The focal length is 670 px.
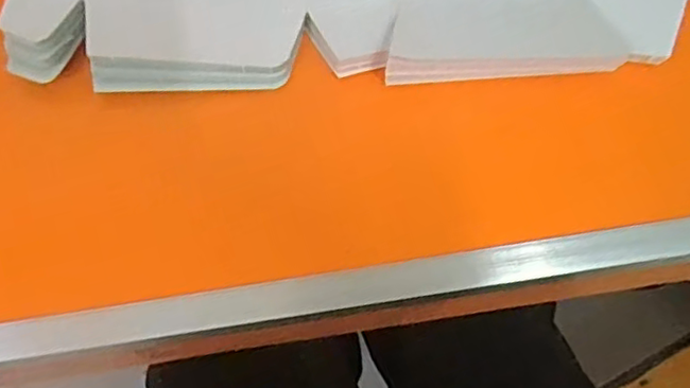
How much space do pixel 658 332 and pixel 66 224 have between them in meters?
1.074

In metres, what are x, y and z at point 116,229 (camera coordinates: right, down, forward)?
(-0.126, 0.019, 0.361)

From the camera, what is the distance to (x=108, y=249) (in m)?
0.360

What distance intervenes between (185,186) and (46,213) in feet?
0.244

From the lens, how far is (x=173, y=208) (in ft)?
1.202

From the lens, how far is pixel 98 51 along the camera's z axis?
0.983 feet

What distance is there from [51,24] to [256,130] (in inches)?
4.66

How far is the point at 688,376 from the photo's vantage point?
2.185 feet

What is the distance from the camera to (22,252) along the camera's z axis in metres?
0.346

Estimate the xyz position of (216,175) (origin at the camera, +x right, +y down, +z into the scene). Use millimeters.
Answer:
(-73, -11, 367)

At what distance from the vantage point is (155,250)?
36.6cm

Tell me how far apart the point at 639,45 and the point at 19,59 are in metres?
0.290

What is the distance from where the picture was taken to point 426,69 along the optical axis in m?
0.310

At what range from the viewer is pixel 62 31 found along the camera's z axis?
11.89 inches

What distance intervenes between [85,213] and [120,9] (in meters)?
0.114

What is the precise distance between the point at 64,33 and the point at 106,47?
0.075 feet

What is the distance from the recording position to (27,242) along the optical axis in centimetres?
34.7

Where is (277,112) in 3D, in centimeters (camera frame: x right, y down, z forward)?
(-3.8, -4.5, 36.3)
